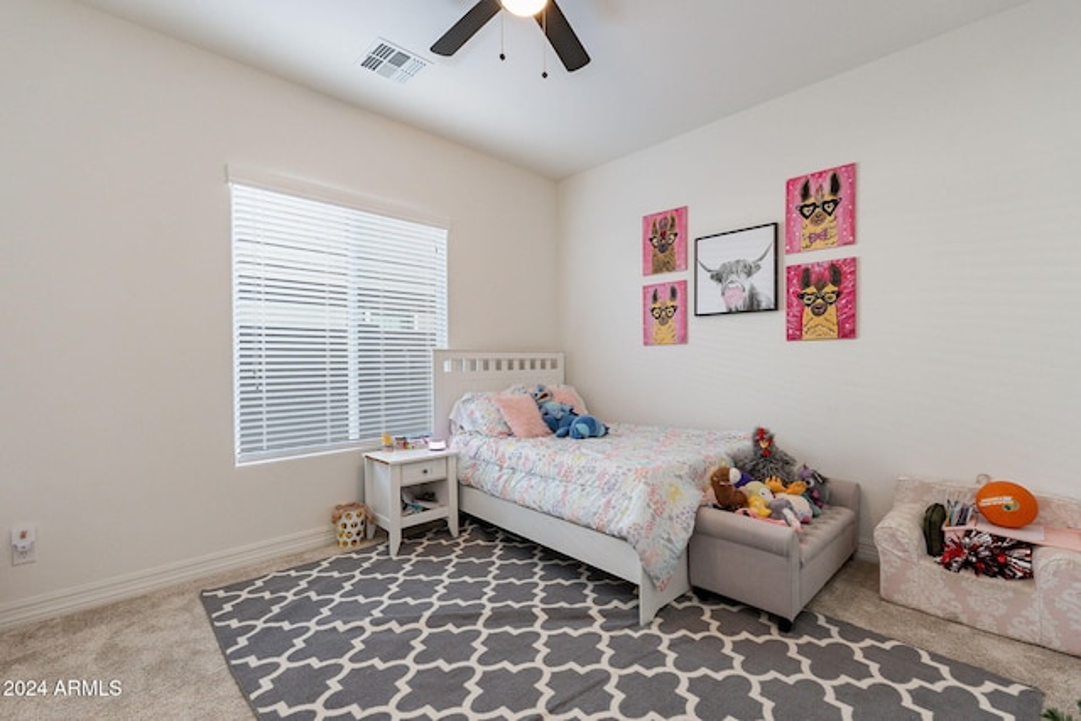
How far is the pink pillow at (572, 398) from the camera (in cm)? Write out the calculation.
Edges: (550, 390), (588, 411)
Real size ≈ 36.3 cm
Apparent size = √((588 − 550)² + (411 − 390)²) = 43 px
Focal length ≈ 480 px
Distance = focal length × real size ÷ apparent size = 480 × 36.3 ÷ 43 = 405.2 cm
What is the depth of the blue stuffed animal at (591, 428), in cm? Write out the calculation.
Edges: (568, 432), (609, 429)
Real size ≈ 28.7 cm
Apparent size = √((609 − 568)² + (432 − 429)²) = 41 px
Distance = focal length × real size ÷ apparent size = 480 × 28.7 ÷ 41 = 336.0 cm
